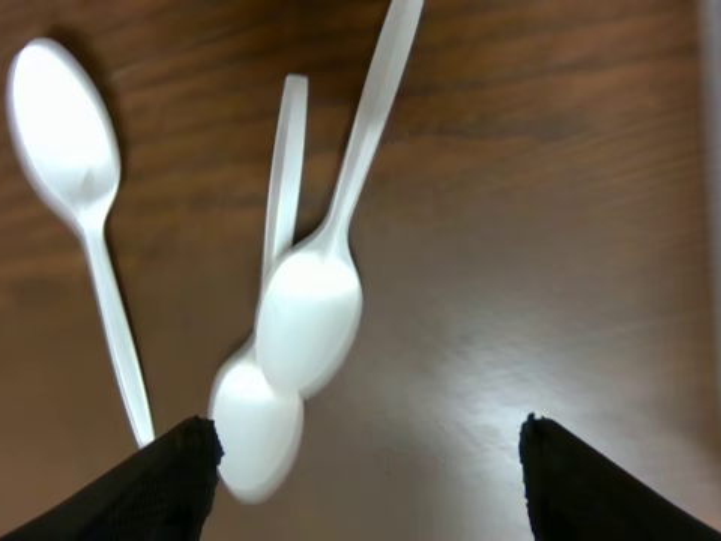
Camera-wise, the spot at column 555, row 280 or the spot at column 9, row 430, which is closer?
the spot at column 555, row 280
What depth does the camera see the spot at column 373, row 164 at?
18 cm
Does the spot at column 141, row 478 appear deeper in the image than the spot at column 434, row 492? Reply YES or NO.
NO
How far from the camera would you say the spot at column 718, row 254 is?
18 cm
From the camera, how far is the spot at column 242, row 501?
22 cm
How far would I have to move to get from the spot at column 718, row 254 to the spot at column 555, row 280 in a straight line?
6 cm
